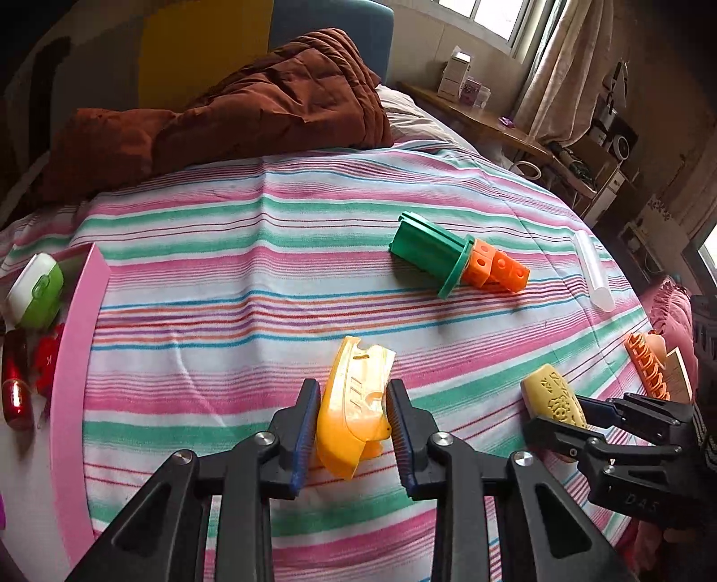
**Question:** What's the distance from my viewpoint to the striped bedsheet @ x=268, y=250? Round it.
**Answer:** 0.18 meters

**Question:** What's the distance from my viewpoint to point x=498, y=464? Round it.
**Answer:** 0.07 meters

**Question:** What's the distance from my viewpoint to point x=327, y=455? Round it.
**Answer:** 0.09 meters

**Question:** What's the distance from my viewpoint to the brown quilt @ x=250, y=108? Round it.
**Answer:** 0.22 meters

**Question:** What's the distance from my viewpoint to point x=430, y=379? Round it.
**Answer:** 0.16 meters

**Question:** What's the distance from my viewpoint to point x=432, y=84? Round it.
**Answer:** 0.87 meters

